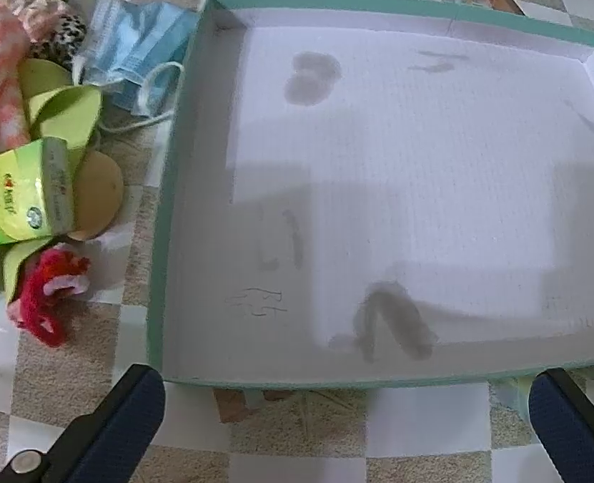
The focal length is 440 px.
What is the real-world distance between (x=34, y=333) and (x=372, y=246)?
0.572ft

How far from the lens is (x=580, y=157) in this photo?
0.777ft

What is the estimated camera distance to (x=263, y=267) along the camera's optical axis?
21.2 centimetres

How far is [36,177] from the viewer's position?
182 millimetres

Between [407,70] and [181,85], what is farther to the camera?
[407,70]

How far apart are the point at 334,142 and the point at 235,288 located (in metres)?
0.095

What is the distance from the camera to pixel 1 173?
0.615 ft

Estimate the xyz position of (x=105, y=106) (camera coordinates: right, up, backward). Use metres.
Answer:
(-0.123, 0.084, -0.250)

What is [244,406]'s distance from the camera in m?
0.189

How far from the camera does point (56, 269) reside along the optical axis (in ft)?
0.612

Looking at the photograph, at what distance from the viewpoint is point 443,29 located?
266mm

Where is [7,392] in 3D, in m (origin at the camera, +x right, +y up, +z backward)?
(-0.157, -0.079, -0.188)

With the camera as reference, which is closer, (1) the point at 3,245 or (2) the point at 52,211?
(2) the point at 52,211

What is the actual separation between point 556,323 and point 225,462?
179 mm

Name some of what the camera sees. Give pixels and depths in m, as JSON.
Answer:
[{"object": "blue face mask", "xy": [136, 51], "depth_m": 0.239}, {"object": "shallow box", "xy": [186, 194], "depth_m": 0.225}]

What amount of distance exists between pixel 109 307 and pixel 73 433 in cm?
13.9

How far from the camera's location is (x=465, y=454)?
0.178 m
